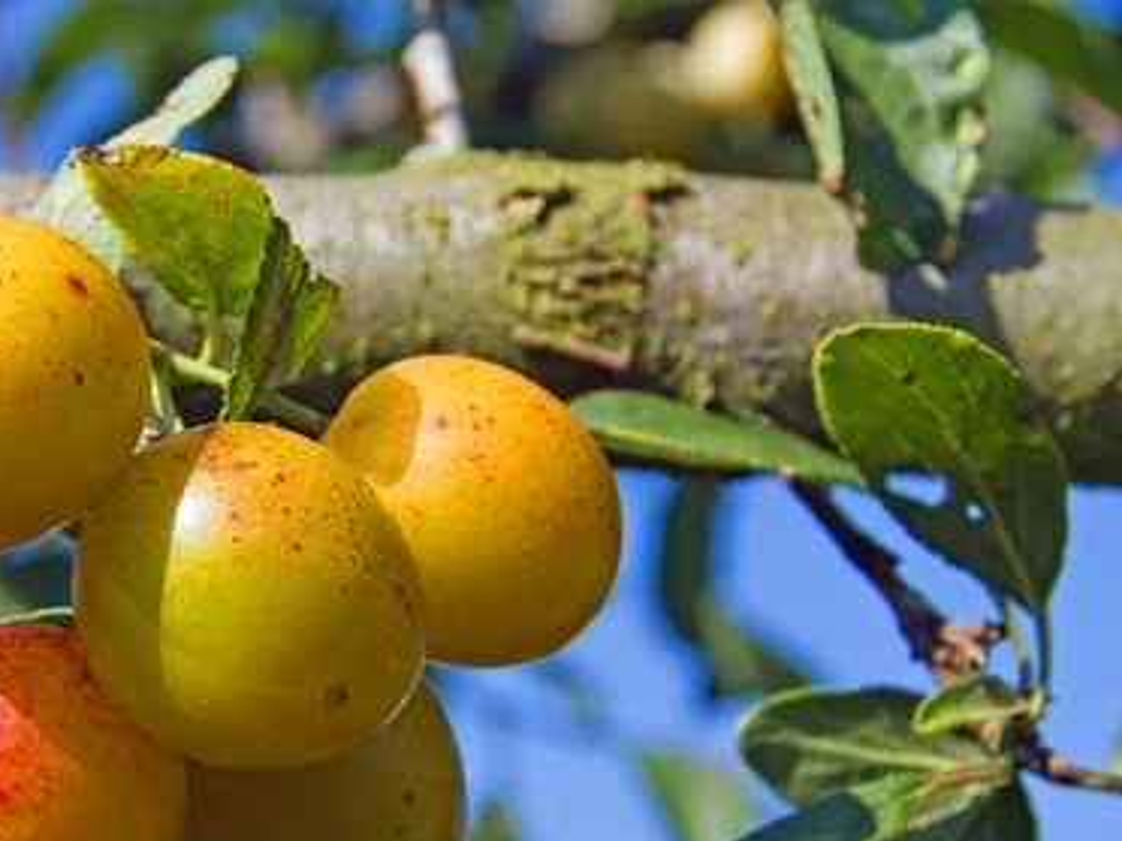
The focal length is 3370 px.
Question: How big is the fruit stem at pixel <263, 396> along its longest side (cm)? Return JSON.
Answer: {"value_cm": 1.7}

